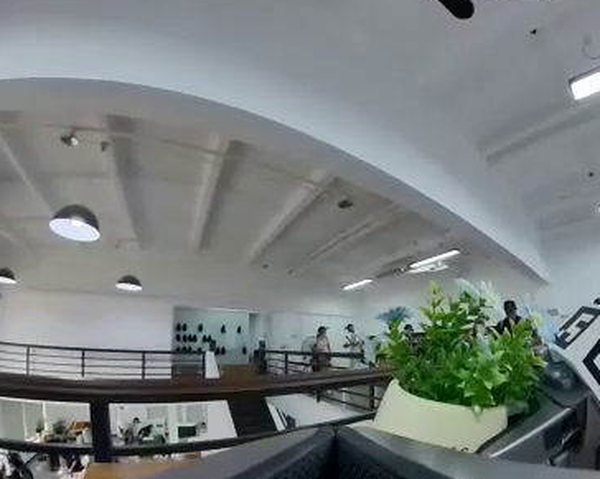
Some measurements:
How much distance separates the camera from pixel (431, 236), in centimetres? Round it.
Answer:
Around 491 cm.
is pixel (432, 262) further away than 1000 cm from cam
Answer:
No.
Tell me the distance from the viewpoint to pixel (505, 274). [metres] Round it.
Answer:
4.11 m.
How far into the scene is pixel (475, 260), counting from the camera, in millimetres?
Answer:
Roughly 4713 mm from the viewpoint.
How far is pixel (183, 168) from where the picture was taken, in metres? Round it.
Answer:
3.83 m.
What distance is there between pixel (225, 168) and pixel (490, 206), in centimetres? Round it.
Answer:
Best guess: 359 cm.
